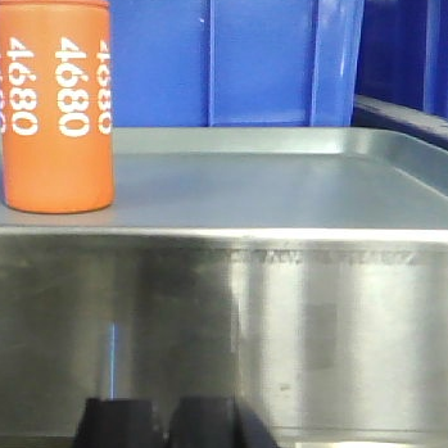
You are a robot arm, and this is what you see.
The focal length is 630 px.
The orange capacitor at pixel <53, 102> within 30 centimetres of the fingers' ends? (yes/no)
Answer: yes
